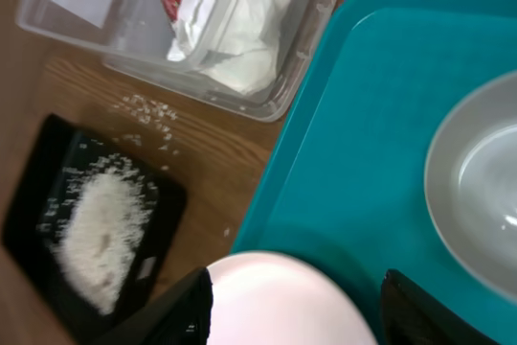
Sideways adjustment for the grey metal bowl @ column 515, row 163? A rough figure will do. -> From here, 0.14 meters to the right.
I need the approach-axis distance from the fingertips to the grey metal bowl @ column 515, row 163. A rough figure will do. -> Something like 0.11 meters.
